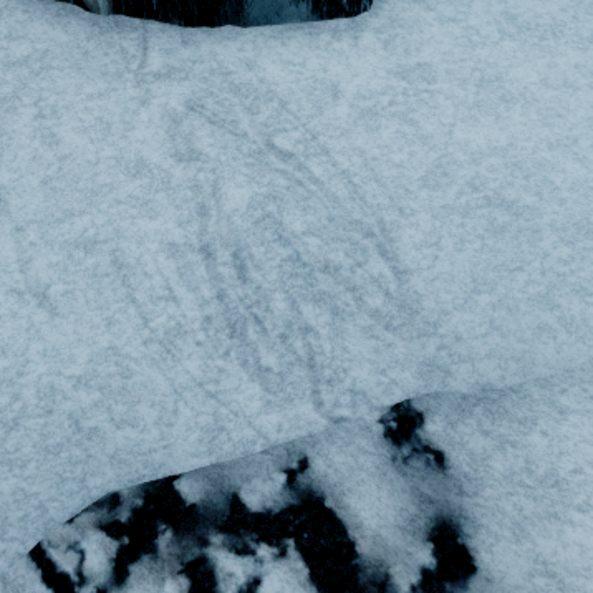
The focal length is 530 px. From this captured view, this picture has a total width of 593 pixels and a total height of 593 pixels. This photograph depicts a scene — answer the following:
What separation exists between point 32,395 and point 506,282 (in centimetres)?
279

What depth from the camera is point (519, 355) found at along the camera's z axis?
3.25 m

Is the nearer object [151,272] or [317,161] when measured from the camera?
[151,272]

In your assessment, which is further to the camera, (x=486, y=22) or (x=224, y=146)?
(x=486, y=22)

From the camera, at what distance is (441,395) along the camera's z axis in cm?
311

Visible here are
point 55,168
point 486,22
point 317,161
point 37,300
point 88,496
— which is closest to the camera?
point 88,496

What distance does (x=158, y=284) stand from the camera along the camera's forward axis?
9.71ft

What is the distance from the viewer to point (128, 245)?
2.99m

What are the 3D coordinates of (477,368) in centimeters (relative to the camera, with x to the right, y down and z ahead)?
(101, 40, 320)

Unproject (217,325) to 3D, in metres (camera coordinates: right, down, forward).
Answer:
(-0.46, 0.16, 2.96)

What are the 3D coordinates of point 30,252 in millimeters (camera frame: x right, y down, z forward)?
(-1533, -252, 2870)

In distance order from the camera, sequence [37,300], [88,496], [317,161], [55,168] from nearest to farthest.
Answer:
[88,496] < [37,300] < [55,168] < [317,161]

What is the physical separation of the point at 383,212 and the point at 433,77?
3.81 ft

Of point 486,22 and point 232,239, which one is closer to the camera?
point 232,239

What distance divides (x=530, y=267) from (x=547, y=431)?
3.23 ft

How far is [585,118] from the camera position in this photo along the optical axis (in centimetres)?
395

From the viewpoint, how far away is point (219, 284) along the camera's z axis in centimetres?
302

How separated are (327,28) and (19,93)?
214cm

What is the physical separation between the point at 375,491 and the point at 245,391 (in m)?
0.81

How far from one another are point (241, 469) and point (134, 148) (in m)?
1.99

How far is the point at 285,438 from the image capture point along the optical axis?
9.33ft

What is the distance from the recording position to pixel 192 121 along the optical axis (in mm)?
3290

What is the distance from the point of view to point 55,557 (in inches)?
92.2
